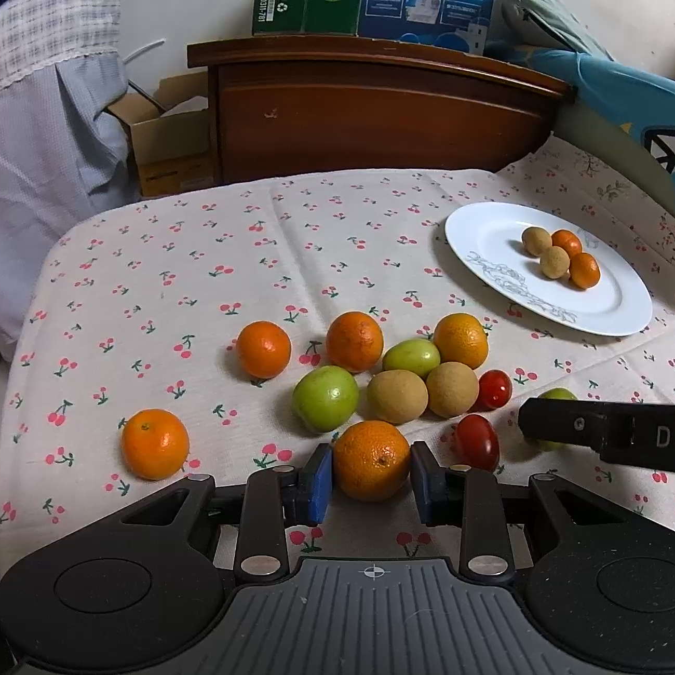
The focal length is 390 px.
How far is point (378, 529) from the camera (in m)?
0.15
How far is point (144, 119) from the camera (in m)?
0.46
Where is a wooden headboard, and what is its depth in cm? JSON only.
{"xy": [374, 120], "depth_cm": 40.4}
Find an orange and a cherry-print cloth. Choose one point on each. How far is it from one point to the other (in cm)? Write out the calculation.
Orange: at (371, 459), depth ~ 13.6 cm
Cherry-print cloth: at (218, 259), depth ~ 27.2 cm
Gap across the image ~ 16.3 cm
Depth gap = 27.2 - 13.6 = 13.6 cm
Total distance = sqrt(gap across the image**2 + depth gap**2) = sqrt(16.3**2 + 13.6**2) = 21.2 cm
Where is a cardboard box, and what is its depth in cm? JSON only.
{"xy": [166, 139], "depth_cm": 44.4}
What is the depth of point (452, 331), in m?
0.20
